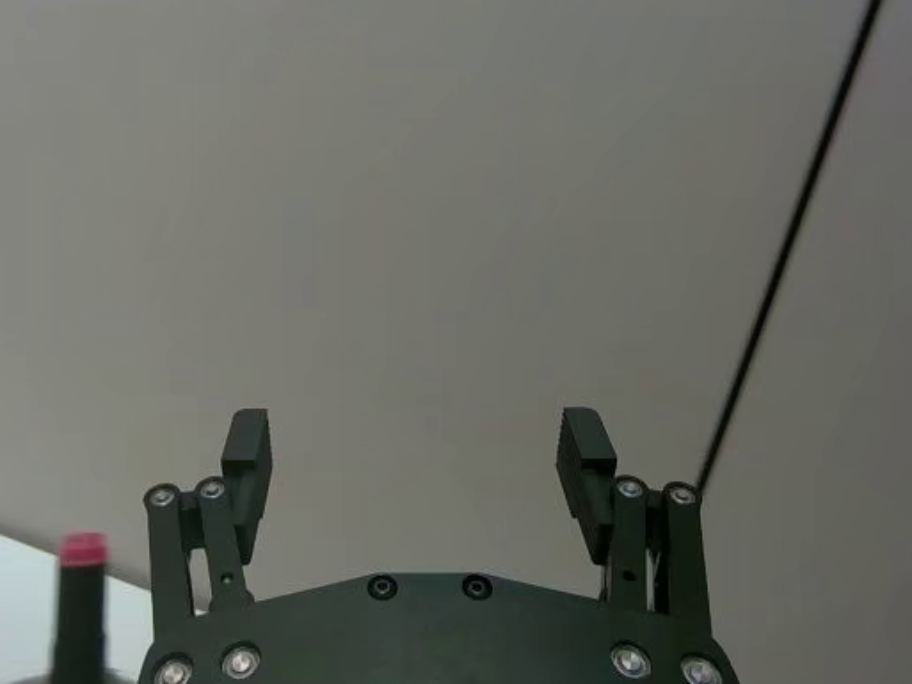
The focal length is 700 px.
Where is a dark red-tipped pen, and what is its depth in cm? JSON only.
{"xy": [77, 651], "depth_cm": 19.4}
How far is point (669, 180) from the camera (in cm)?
25.6
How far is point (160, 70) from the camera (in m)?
0.30
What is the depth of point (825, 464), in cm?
27.1
